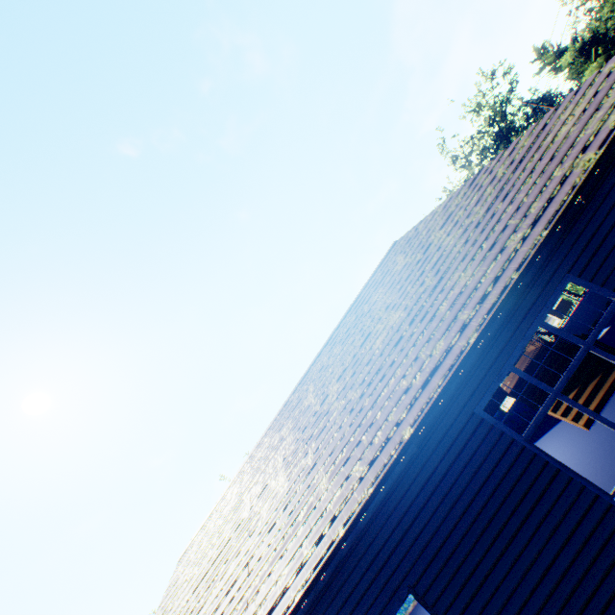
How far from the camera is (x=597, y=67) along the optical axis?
2383cm

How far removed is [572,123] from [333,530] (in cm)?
966

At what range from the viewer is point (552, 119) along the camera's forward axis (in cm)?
745

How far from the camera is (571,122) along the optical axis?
670 cm

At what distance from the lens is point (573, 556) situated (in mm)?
4398

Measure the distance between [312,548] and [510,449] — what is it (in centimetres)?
400

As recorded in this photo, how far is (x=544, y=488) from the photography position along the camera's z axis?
4.71 meters

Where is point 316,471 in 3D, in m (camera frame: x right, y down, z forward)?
(0.22, 3.88, 7.28)

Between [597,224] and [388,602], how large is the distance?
734 centimetres

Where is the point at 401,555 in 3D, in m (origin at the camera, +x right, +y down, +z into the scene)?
(1.58, 4.18, 5.18)

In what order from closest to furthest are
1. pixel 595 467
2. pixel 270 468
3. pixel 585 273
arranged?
pixel 585 273, pixel 595 467, pixel 270 468

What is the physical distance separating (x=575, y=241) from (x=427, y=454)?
4.57 meters

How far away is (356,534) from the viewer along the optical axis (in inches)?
203

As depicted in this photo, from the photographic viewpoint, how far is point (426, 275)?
327 inches

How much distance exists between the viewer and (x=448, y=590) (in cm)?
483

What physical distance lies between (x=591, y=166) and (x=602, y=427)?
260 inches

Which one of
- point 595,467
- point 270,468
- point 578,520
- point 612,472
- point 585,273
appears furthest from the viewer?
point 270,468

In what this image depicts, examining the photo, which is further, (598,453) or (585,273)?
(598,453)

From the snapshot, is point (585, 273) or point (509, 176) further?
point (509, 176)

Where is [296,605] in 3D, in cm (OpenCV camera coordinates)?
(-19, 522, 538)

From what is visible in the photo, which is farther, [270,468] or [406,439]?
[270,468]

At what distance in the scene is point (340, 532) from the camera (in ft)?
17.8

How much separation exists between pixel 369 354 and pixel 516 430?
9.35m
